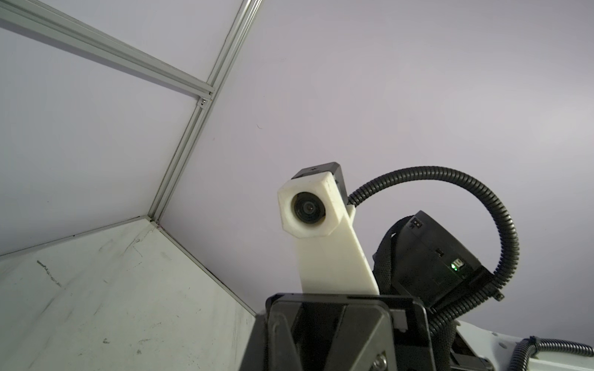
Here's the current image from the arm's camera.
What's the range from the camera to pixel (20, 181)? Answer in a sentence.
I'd say 367 mm.
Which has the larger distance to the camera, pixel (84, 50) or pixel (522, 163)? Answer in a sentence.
Pixel (522, 163), it's more distant.
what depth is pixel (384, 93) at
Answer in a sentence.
I'd estimate 594 mm.
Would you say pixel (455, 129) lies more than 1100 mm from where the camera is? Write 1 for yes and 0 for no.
0
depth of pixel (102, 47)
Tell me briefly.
Maybe 354 mm.
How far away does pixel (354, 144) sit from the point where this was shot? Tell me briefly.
Estimated at 618 mm.
